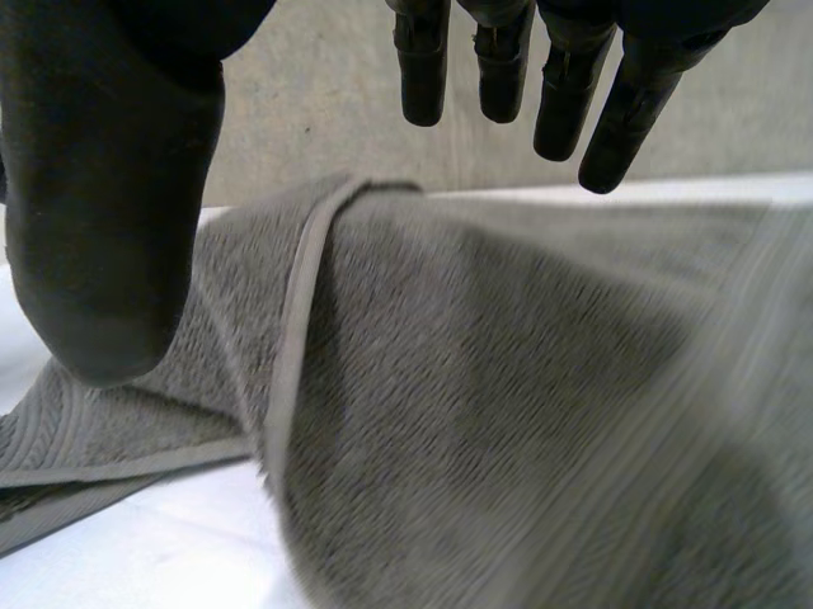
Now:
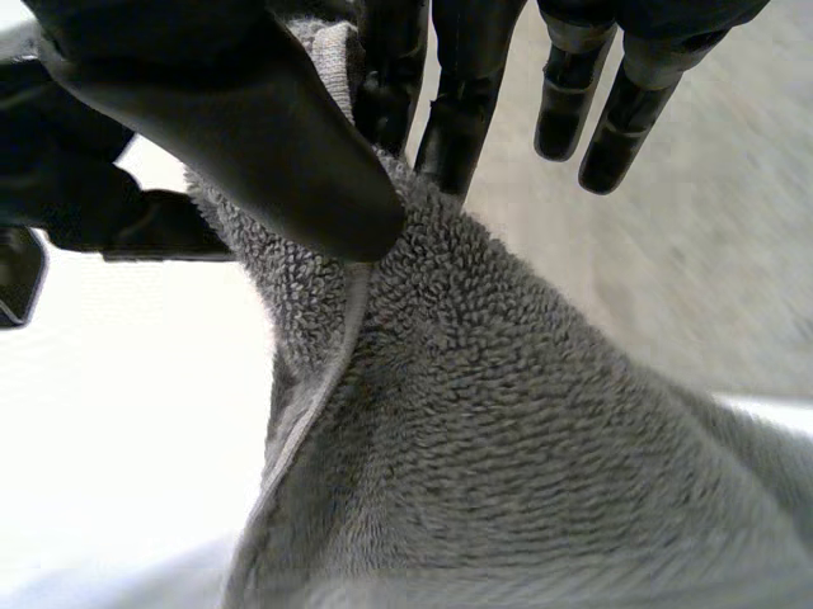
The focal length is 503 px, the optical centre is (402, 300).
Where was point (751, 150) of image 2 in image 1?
out of view
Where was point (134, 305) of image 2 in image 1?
out of view
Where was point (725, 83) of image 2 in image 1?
out of view
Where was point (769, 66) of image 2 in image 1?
out of view
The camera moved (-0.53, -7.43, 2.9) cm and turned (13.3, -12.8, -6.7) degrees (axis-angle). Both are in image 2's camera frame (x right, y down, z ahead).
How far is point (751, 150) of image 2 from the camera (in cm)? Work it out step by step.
In image 1: out of view, so can't triangulate
Estimated depth ≈ 47.7 cm
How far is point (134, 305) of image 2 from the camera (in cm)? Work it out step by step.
In image 1: out of view, so can't triangulate
Estimated depth ≈ 71.1 cm
